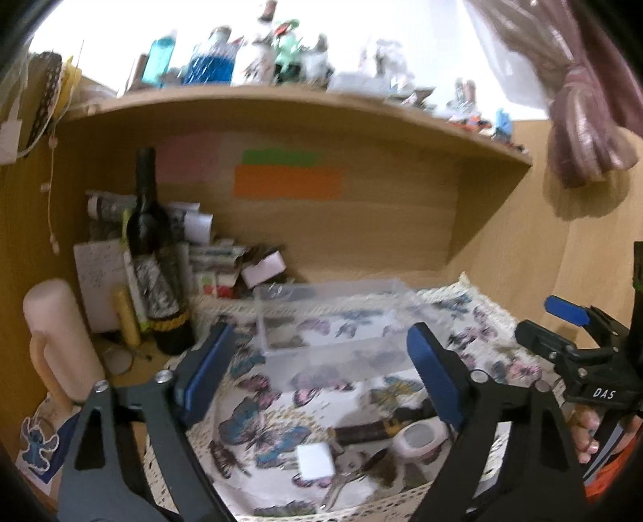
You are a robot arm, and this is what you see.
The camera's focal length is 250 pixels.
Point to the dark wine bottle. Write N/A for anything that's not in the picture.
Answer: (155, 257)
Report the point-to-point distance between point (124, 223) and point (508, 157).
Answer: 24.6 inches.
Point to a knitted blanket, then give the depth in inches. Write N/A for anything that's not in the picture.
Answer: N/A
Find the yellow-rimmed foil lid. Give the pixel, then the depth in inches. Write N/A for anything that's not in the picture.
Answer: N/A
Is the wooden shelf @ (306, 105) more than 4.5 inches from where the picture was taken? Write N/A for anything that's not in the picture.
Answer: Yes.
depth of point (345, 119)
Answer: 11.6 inches.
